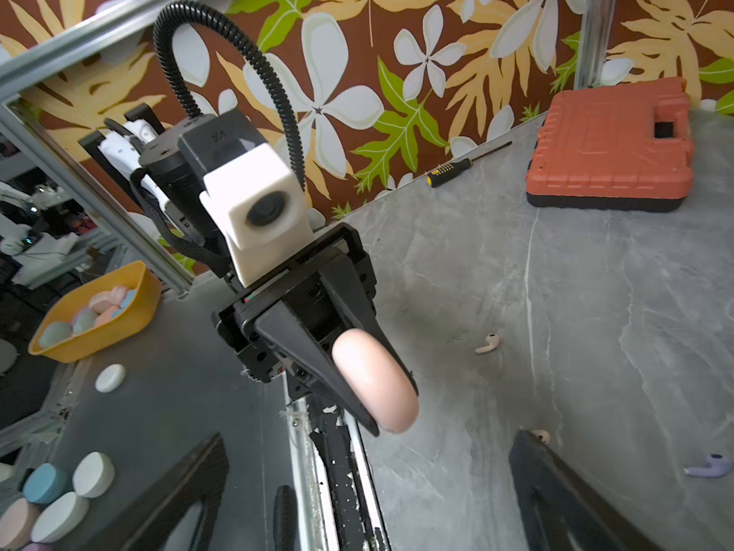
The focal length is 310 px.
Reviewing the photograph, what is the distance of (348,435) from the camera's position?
38.2cm

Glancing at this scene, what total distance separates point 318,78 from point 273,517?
2.038 feet

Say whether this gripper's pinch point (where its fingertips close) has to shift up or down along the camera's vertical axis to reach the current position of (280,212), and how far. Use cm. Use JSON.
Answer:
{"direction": "up", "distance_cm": 7.7}

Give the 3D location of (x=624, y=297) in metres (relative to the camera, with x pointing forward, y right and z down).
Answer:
(0.378, 0.310, 0.025)

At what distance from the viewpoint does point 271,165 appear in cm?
12.3

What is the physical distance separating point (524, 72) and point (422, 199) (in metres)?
0.363

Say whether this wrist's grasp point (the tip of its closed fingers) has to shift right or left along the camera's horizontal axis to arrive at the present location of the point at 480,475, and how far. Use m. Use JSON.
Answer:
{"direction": "right", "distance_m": 0.115}

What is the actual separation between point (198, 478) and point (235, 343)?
0.109 m

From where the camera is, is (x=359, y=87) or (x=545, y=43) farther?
(x=545, y=43)

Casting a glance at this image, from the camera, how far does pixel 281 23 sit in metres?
0.495

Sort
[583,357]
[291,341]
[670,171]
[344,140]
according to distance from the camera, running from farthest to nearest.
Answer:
[344,140], [670,171], [583,357], [291,341]

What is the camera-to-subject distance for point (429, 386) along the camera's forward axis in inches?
15.23

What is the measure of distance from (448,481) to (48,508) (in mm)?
539

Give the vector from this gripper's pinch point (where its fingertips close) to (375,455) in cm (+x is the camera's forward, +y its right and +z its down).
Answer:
(26.2, 1.0, 14.3)

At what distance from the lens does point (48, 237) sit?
0.976 meters

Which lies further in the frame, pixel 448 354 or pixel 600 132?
pixel 600 132

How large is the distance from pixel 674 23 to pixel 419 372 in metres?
0.723

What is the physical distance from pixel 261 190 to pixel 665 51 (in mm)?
826

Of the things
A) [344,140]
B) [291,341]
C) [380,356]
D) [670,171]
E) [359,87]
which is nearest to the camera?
[380,356]

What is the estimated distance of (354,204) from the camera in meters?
0.747

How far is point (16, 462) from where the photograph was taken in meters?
0.524

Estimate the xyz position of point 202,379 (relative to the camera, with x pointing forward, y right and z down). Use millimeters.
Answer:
(510, -275, 162)

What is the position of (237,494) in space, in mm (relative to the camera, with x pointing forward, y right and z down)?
(375, -159, 249)

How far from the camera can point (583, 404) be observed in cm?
32.4

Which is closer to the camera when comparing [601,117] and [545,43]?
[601,117]

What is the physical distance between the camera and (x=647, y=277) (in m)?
0.385

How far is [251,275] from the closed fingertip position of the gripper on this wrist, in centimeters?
11.9
